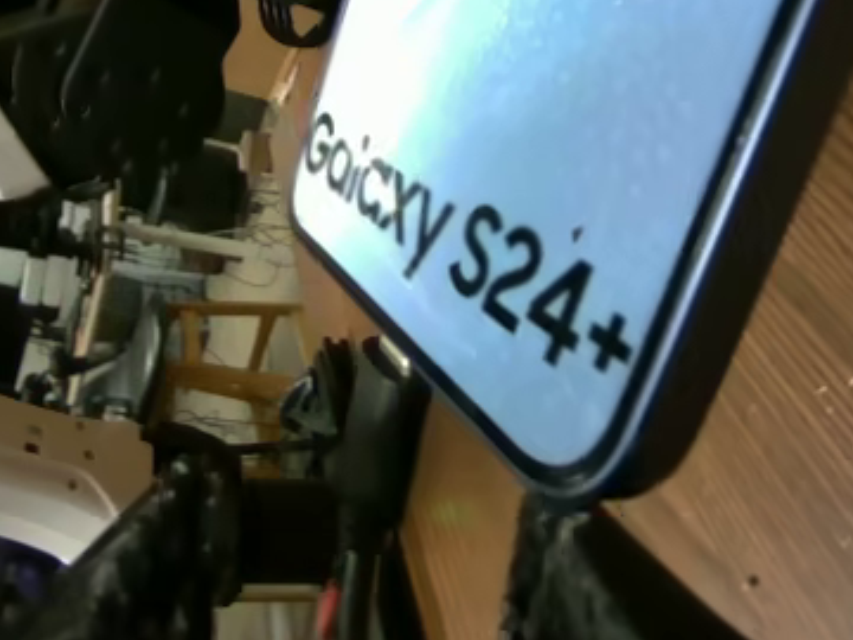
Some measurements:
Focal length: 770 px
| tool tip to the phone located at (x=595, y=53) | 2.4 inches. |
